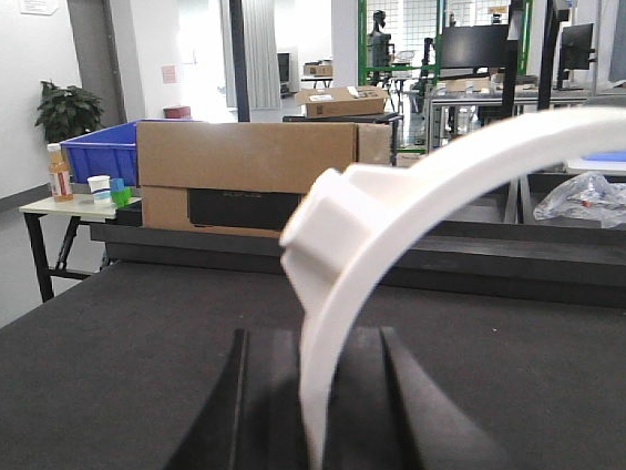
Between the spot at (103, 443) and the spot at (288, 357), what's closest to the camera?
spot at (288, 357)
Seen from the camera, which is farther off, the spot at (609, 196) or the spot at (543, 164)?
spot at (609, 196)
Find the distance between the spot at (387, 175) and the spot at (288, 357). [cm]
3.6
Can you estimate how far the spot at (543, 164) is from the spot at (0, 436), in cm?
75.5
